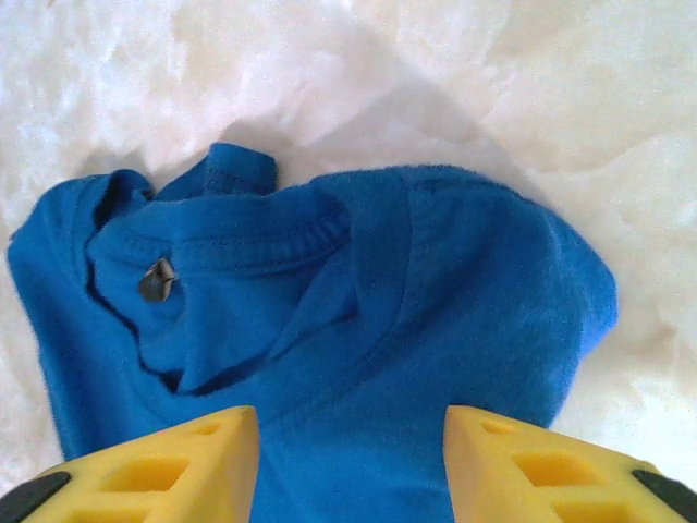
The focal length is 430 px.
Operator: Find the distance between the point at (643, 415) and the camera. A rough figure will do. Reply in plain English.
Robot: Depth: 11 cm.
Operator: Find the distance between the point at (263, 61) and the camera. A rough figure will do. Reply in plain English.
Robot: Depth: 16 cm.
Operator: Find the distance between the point at (600, 46) and the camera. A rough figure will do. Reply in plain English.
Robot: Depth: 10 cm.
Operator: Find the distance between the point at (24, 173) and the camera. A rough figure will do. Reply in plain English.
Robot: Depth: 28 cm.
Operator: Find the distance between the point at (127, 122) and the camera. A rough figure will do. Reply in plain English.
Robot: Depth: 21 cm.
Operator: Find the distance between the point at (345, 373) and the camera. A rough figure will do. Reply in plain English.
Robot: Depth: 11 cm.
